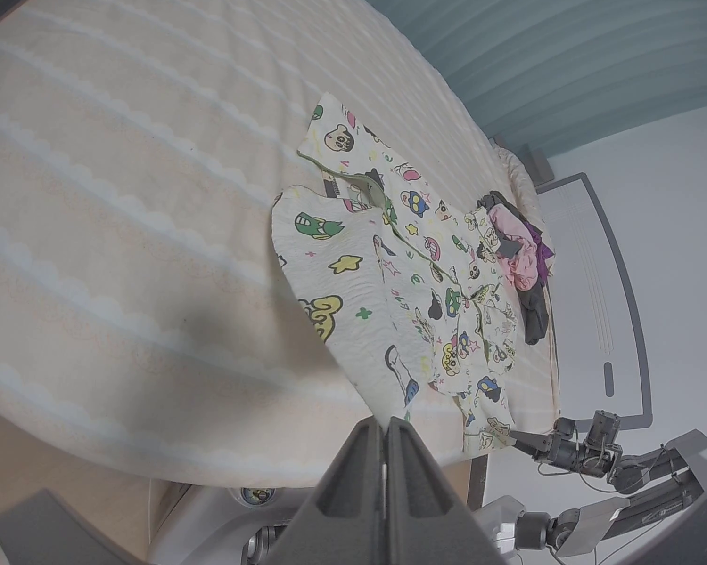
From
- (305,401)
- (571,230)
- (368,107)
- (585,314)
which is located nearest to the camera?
(305,401)

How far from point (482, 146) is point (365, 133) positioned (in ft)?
2.914

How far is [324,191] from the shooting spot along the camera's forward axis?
279 mm

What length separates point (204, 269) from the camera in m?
0.182

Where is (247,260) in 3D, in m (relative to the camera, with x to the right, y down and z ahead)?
(-0.092, -0.019, 0.206)

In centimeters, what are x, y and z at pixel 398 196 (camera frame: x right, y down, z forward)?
(7.0, -13.8, 37.5)

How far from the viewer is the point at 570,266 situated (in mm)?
1012

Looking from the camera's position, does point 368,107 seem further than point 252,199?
Yes

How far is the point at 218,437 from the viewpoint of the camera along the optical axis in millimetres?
153

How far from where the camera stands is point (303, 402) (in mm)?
198

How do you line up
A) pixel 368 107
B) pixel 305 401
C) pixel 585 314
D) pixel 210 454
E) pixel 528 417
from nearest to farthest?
pixel 210 454
pixel 305 401
pixel 368 107
pixel 528 417
pixel 585 314

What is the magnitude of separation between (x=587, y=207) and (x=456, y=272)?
4.565ft

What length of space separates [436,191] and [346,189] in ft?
0.862

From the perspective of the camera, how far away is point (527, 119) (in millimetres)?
1201

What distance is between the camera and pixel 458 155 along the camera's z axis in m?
0.662

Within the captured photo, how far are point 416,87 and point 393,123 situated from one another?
343 mm

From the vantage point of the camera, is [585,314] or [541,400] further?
[585,314]

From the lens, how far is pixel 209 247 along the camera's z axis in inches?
7.44

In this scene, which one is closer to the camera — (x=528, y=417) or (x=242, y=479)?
(x=242, y=479)

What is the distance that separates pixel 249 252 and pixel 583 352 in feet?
4.430

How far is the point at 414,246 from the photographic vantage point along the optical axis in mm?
353

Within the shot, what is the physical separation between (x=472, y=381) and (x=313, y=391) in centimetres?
29.9

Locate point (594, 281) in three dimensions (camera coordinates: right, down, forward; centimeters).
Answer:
(121.2, -2.4, 88.7)
